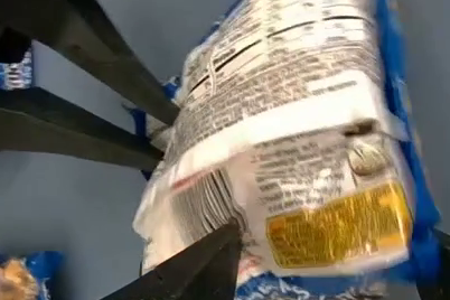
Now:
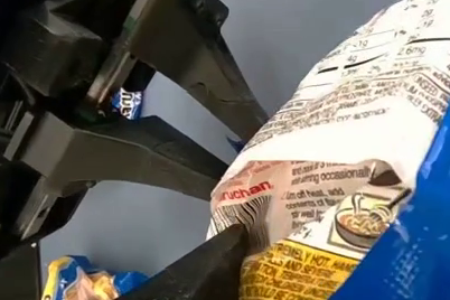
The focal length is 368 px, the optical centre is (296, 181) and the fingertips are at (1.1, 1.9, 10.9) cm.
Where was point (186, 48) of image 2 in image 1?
[55, 12]
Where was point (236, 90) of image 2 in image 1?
[117, 52]
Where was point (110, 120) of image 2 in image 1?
out of view
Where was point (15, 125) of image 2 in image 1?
out of view
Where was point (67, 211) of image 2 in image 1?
out of view
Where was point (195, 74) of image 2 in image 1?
[68, 38]
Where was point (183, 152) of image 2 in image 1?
[72, 119]
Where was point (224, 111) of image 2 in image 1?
[105, 73]
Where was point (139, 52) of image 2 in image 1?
[3, 17]
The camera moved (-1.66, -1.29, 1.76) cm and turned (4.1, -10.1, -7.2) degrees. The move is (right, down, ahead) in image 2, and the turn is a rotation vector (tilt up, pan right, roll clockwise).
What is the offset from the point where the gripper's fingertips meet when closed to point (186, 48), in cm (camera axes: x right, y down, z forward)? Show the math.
Match in image 1: (55, 12)
Lens distortion: small, but the parallax is too slight for a reliable depth
Depth ≈ 12.9 cm
Right of the camera = (x − centre x) × depth ÷ focal length = (186 − 296) × 12.9 ÷ 368 = -3.9 cm
Down from the camera = (y − centre y) × depth ÷ focal length = (48 − 181) × 12.9 ÷ 368 = -4.7 cm
Offset = (right, down, depth) − fingertips = (-3.9, -4.7, 12.9) − (1.1, 1.9, 10.9) = (-5.0, -6.6, 2.0) cm
Would the fingertips close on that exact spot? no
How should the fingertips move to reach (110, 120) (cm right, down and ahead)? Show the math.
Match in image 1: out of view, so can't triangulate
Depth ≈ 14.2 cm
Right of the camera = (x − centre x) × depth ÷ focal length = (110 − 296) × 14.2 ÷ 368 = -7.2 cm
Down from the camera = (y − centre y) × depth ÷ focal length = (120 − 181) × 14.2 ÷ 368 = -2.4 cm
Offset = (right, down, depth) − fingertips = (-7.2, -2.4, 14.2) − (1.1, 1.9, 10.9) = (-8.3, -4.3, 3.3) cm
Would the fingertips close on that exact spot? no
